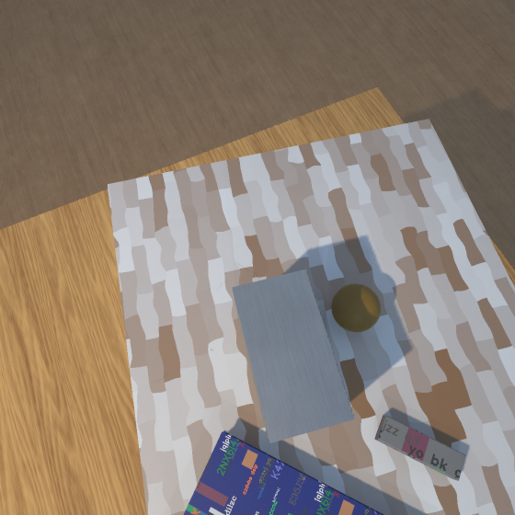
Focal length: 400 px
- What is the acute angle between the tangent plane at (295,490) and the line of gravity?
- ~90°
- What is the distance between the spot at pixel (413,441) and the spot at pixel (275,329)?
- ~14.6 centimeters
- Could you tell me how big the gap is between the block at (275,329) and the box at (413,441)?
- ~3.6 centimeters
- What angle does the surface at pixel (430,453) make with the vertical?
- ~90°
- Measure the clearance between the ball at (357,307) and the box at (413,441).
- ~6.5 centimeters
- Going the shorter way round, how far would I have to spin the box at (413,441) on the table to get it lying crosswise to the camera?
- ~26°
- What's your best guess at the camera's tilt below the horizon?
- ~68°
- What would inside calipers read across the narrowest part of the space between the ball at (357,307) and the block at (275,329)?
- ~2.4 centimeters
